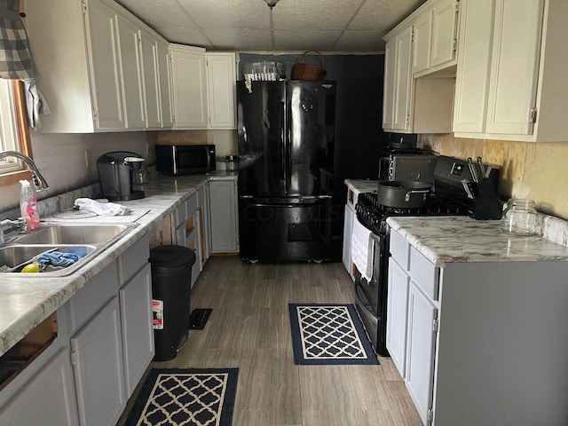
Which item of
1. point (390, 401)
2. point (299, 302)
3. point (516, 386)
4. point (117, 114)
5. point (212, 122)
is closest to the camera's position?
point (516, 386)

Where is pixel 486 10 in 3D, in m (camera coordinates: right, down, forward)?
(0.99, -0.99, 2.04)

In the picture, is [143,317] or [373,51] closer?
[143,317]

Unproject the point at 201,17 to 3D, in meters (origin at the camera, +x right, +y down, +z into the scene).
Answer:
(-0.63, -1.51, 3.22)

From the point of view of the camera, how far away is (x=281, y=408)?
2.14 metres

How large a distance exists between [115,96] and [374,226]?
6.10 ft

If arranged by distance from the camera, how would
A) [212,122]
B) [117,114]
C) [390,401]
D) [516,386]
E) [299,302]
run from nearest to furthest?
[516,386]
[390,401]
[117,114]
[299,302]
[212,122]

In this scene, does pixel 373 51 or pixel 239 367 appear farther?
pixel 373 51

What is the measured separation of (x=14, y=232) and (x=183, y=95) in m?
2.62

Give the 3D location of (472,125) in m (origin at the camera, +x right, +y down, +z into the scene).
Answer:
(0.98, -0.45, 2.18)

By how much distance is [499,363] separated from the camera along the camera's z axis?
1.74m

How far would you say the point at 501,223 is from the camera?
7.01 feet

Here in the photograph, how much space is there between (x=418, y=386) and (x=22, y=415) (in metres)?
1.59

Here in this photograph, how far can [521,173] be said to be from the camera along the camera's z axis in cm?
225

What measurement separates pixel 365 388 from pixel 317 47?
3435 mm

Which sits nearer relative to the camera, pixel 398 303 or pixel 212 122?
pixel 398 303

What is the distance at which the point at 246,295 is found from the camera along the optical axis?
359 centimetres

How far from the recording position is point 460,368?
1.74 meters

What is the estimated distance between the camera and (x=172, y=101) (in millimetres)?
4195

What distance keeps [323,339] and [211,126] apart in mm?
2684

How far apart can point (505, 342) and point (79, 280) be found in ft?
5.46

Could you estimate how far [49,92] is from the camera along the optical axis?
7.74 feet

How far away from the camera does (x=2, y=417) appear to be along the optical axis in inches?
41.3
